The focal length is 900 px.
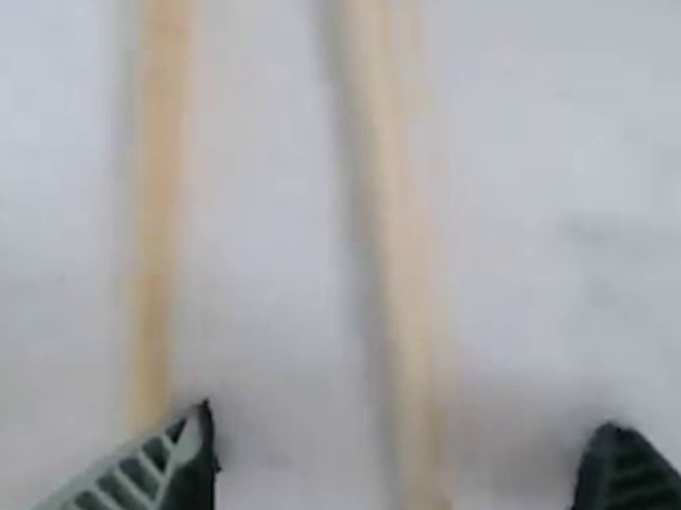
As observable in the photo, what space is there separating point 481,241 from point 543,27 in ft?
0.09

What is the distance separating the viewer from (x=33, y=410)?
131 mm

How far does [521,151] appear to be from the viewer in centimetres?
12.1

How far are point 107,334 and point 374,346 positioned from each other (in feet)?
0.13

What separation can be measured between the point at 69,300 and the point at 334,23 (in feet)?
0.17

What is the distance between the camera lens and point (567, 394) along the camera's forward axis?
132 mm

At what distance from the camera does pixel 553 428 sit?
13.4 cm

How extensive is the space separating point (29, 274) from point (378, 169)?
0.05m

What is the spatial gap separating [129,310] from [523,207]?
5.6cm

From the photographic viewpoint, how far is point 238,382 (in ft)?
0.43

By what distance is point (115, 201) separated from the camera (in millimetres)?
122

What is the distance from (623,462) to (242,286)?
5.4cm

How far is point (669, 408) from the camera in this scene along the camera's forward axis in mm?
133

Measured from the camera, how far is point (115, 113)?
11.8 centimetres

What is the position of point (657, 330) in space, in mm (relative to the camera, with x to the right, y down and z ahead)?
(44, 10, 130)

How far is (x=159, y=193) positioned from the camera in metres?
0.12

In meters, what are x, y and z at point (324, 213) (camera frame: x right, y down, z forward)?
(-0.002, -0.006, 0.123)

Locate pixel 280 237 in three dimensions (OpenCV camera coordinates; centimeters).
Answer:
(-0.8, -0.2, 12.4)
